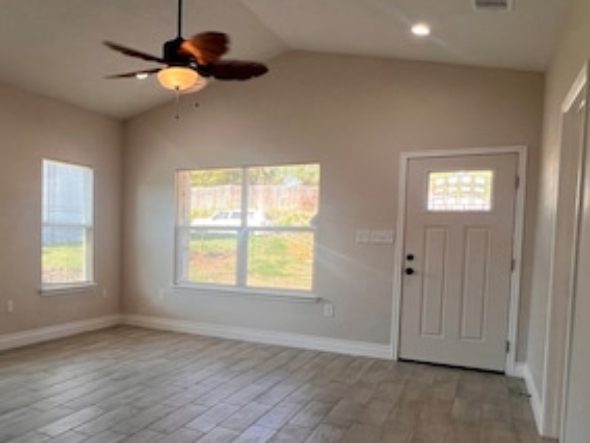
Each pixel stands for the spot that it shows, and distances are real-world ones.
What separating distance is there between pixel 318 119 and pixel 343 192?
31.4 inches

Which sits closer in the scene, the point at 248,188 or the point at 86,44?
the point at 86,44

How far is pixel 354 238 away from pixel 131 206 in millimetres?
2759

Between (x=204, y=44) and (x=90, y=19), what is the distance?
5.02 feet

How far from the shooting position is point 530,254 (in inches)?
212

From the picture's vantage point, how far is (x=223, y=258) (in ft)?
21.0

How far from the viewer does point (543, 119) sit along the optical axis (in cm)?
537

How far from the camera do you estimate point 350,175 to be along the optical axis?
5.92 metres

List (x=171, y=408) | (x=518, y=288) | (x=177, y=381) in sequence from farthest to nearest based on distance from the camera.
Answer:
(x=518, y=288) > (x=177, y=381) > (x=171, y=408)

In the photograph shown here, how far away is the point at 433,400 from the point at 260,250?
8.19ft

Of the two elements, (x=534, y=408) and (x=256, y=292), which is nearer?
(x=534, y=408)

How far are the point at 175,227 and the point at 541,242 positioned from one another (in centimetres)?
367

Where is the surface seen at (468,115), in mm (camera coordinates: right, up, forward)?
(1430, 917, 5616)

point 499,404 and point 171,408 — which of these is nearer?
point 171,408

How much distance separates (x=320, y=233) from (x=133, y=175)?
2468 millimetres

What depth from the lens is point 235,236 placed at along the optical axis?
638cm

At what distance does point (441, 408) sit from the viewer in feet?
14.0

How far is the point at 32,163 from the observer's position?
17.4 feet

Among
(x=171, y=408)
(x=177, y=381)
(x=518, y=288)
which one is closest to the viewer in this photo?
(x=171, y=408)

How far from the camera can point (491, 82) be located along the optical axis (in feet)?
18.3

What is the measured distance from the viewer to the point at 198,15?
4.70 m

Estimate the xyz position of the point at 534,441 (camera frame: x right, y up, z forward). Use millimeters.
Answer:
(1386, -1363, 3780)

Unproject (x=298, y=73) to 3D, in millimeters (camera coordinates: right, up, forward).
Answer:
(-53, 1521, 6117)
